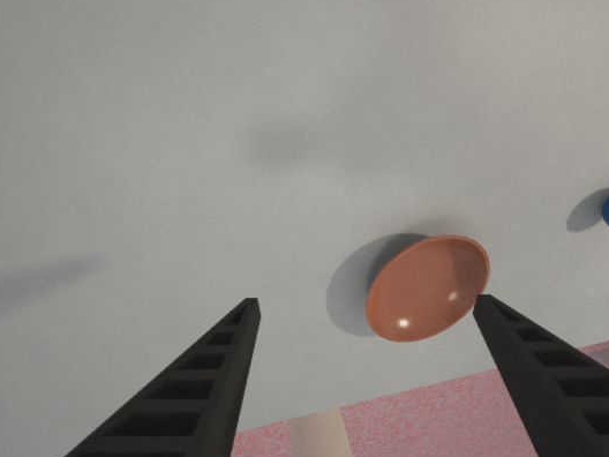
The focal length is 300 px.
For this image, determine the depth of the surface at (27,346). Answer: 222 millimetres
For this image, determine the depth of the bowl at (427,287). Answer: 267 millimetres
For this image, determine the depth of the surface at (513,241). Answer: 266 millimetres
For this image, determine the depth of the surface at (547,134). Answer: 214 millimetres
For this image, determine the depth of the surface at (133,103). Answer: 159 millimetres
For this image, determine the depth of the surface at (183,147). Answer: 174 millimetres
